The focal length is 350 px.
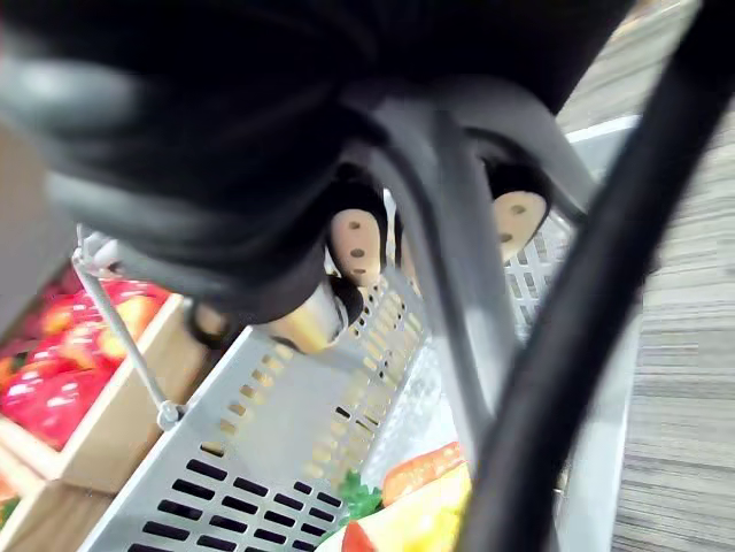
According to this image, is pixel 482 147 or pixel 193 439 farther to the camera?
pixel 193 439

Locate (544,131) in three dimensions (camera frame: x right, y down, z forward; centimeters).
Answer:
(3.8, -3.2, 7.1)

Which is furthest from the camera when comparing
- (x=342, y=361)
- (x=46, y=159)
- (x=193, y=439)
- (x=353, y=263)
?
(x=342, y=361)

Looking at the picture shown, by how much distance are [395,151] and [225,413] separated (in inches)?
8.77

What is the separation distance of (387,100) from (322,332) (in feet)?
0.231

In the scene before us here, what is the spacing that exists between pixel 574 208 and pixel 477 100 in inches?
1.74

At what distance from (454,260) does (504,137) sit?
2.7 centimetres

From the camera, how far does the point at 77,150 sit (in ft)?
0.156

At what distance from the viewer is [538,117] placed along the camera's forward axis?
0.068 meters

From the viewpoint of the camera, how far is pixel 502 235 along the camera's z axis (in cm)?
9.2

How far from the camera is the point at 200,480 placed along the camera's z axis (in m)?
0.221

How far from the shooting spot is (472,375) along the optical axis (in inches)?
2.62

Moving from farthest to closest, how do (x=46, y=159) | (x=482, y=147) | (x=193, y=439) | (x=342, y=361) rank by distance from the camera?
(x=342, y=361) → (x=193, y=439) → (x=482, y=147) → (x=46, y=159)

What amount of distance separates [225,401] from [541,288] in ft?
0.781

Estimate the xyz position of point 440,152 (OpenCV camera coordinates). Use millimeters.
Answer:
(15, -25, 62)

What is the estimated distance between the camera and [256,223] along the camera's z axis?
64mm

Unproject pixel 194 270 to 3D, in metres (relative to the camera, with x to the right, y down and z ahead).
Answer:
(-0.034, -0.004, 0.072)

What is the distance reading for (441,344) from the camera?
0.231 ft

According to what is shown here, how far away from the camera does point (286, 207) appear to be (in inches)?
2.57

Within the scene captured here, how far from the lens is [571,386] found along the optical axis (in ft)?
0.134

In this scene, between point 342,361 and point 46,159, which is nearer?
point 46,159

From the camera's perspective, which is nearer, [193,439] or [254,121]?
[254,121]
